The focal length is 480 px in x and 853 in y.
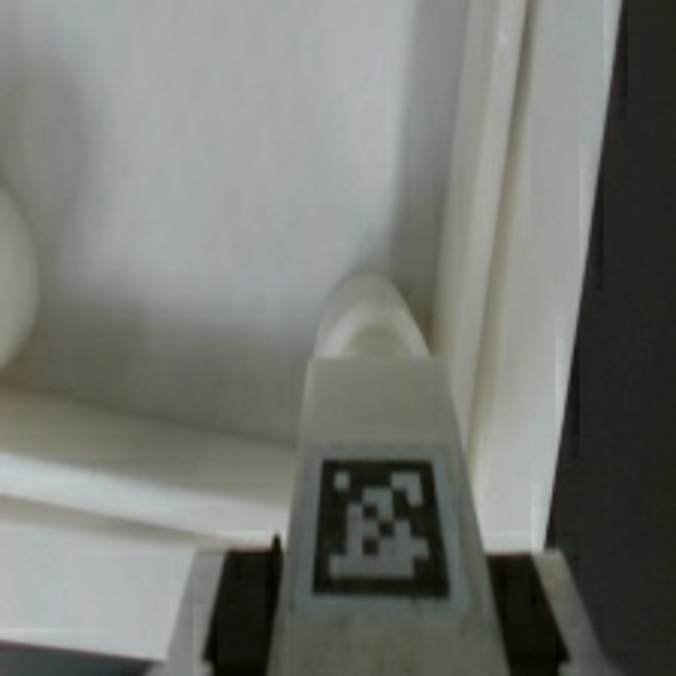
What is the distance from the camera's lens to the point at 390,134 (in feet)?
0.469

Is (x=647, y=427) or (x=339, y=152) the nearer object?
(x=339, y=152)

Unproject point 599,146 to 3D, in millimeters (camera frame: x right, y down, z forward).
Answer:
(65, -27, 122)

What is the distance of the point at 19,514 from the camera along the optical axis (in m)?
0.127

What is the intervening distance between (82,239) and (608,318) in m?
0.165

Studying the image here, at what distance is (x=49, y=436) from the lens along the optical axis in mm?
134

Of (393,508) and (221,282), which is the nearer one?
(393,508)

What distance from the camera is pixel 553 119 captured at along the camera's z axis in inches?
4.73

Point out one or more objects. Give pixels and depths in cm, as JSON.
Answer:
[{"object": "held leg", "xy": [375, 454], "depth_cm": 8.0}]

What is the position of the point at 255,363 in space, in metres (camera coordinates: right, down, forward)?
(-0.028, 0.005, 0.150)

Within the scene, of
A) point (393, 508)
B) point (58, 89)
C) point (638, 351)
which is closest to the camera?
point (393, 508)

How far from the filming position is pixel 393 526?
7.1cm

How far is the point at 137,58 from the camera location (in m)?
0.136

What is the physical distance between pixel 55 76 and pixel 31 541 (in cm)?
7.2

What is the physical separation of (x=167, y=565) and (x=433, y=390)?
81mm

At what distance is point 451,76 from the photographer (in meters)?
0.142

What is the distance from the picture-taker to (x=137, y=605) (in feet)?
0.427

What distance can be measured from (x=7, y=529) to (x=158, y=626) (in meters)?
0.042
